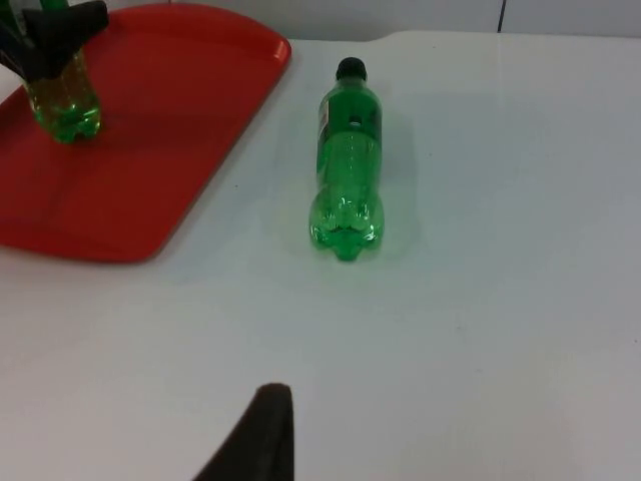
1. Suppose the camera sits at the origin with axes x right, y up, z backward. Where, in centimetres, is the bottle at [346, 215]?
[2.1, 3.3, -47.5]
